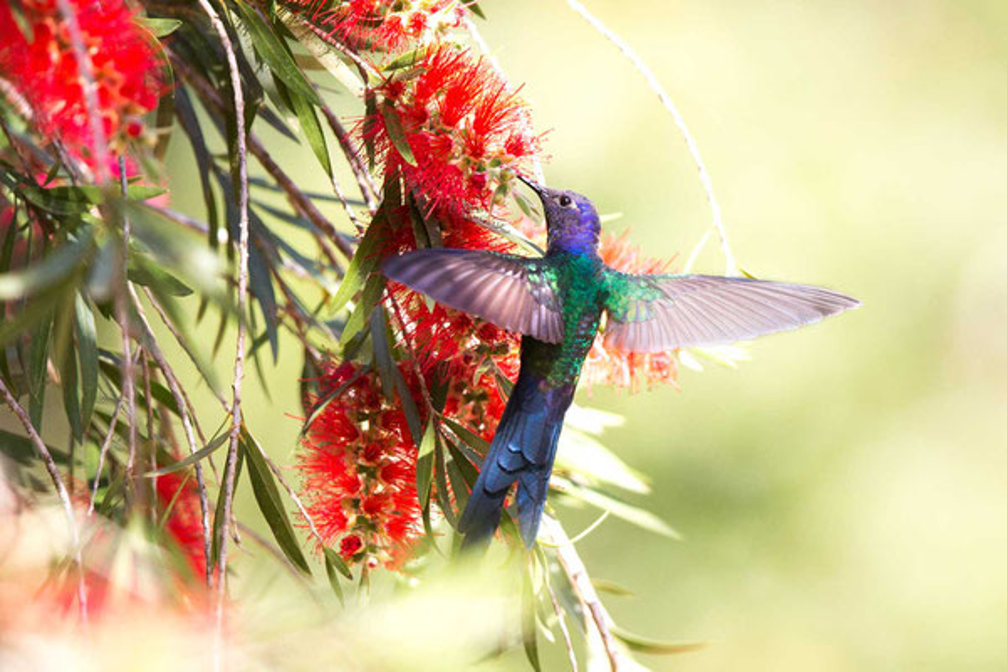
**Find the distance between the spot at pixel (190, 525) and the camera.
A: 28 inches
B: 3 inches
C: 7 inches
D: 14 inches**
A

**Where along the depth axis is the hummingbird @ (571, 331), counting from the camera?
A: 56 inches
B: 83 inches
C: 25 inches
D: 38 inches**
C

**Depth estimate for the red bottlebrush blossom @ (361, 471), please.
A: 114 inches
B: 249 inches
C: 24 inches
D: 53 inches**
C

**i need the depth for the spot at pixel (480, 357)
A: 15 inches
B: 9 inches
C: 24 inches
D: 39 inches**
C

